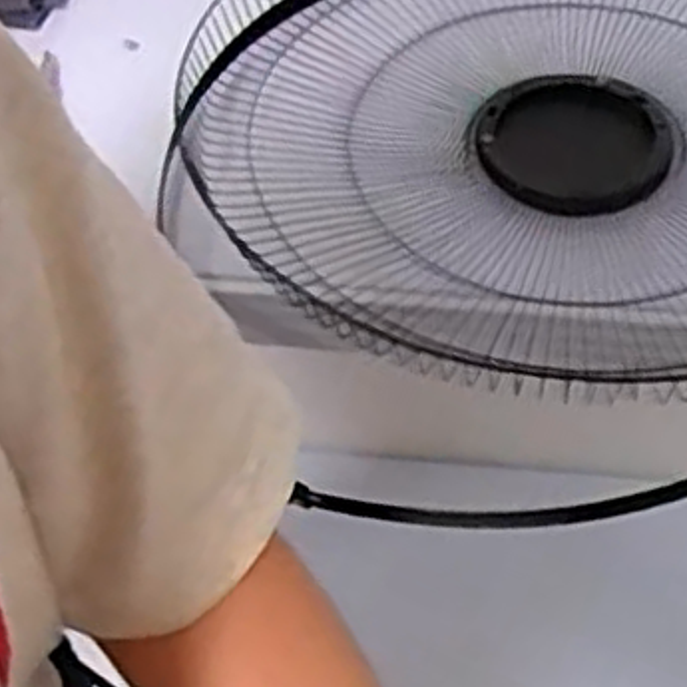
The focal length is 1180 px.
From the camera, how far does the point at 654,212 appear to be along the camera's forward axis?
2.374 ft

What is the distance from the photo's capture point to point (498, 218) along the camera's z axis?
0.737m

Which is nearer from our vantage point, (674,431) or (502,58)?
(502,58)

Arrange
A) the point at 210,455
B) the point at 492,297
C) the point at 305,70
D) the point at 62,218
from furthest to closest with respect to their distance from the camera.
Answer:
the point at 305,70, the point at 492,297, the point at 210,455, the point at 62,218

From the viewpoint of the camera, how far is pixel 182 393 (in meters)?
0.386

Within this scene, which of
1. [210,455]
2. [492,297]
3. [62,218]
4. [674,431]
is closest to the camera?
[62,218]

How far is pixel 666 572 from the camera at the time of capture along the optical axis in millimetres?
1478

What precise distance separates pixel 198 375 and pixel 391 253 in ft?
1.106

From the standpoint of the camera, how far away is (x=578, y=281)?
2.256ft

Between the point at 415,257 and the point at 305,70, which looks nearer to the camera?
the point at 415,257

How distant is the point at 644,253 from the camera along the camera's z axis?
70.0 centimetres

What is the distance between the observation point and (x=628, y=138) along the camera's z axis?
30.80 inches

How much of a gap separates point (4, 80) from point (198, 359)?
0.114 metres

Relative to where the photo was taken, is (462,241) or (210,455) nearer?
(210,455)

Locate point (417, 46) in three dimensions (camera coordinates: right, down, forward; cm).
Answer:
(5.3, -21.5, 84.4)

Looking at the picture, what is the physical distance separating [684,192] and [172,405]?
17.81 inches

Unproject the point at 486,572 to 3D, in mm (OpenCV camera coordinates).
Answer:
(179, 285, 1465)

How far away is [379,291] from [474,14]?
279 mm

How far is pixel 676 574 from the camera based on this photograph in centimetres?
147.7

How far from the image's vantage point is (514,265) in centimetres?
70.9

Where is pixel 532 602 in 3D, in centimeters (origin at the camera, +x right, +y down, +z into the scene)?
(23.4, 32.0, 145.3)

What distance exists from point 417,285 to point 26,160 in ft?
1.303

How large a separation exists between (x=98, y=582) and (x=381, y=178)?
0.404m
